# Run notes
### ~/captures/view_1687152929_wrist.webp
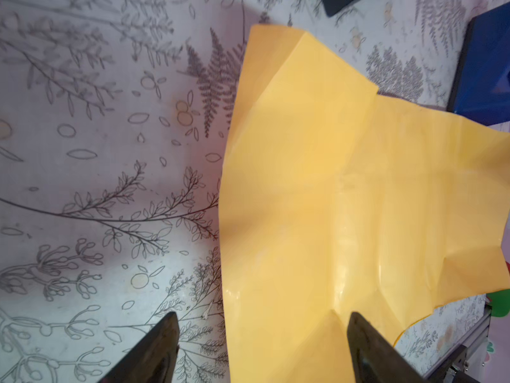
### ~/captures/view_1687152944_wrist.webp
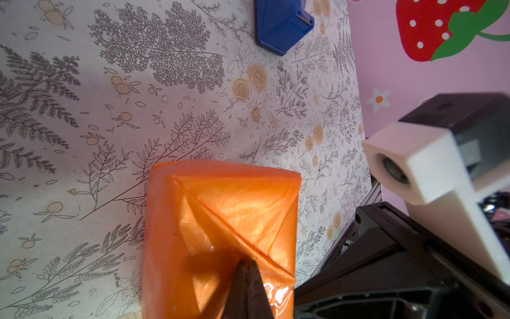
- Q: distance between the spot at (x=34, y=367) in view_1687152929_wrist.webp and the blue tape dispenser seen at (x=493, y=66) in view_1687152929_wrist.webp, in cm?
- Roughly 52 cm.
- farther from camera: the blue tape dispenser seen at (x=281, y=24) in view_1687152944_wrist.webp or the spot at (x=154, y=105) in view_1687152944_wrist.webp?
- the blue tape dispenser seen at (x=281, y=24) in view_1687152944_wrist.webp
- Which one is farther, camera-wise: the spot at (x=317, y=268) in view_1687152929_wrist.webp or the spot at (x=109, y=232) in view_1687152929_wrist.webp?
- Farther: the spot at (x=317, y=268) in view_1687152929_wrist.webp
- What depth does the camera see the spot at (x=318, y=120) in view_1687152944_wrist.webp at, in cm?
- That's 38 cm.
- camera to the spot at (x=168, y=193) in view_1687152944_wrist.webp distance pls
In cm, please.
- Estimated at 8 cm.
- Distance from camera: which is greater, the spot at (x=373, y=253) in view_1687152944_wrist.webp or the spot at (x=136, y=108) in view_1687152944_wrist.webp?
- The farther one is the spot at (x=136, y=108) in view_1687152944_wrist.webp.
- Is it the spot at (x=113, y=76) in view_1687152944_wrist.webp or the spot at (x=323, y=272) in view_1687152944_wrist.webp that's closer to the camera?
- the spot at (x=323, y=272) in view_1687152944_wrist.webp
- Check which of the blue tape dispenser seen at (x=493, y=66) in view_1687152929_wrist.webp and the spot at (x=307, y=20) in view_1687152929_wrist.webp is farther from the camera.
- Probably the blue tape dispenser seen at (x=493, y=66) in view_1687152929_wrist.webp.
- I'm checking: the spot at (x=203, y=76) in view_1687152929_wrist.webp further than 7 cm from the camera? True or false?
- True
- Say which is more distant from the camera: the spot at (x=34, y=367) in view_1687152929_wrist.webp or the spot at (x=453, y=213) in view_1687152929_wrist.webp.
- It's the spot at (x=453, y=213) in view_1687152929_wrist.webp.
